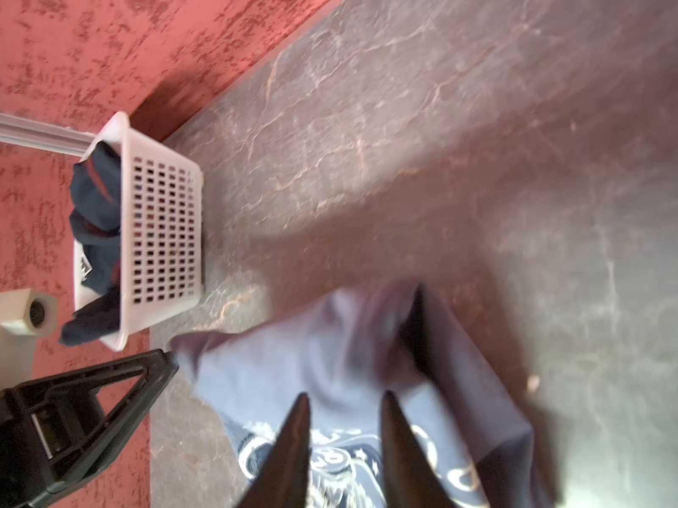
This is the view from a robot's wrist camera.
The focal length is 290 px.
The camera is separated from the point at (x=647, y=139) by 12.8 centimeters.
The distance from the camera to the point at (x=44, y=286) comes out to 52.1 centimeters.
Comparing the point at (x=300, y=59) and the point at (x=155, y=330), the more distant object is the point at (x=155, y=330).
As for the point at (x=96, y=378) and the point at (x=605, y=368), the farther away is the point at (x=96, y=378).
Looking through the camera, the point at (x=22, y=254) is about 50.1 centimeters away.
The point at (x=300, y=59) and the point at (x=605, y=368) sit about 32.5 centimeters from each other.
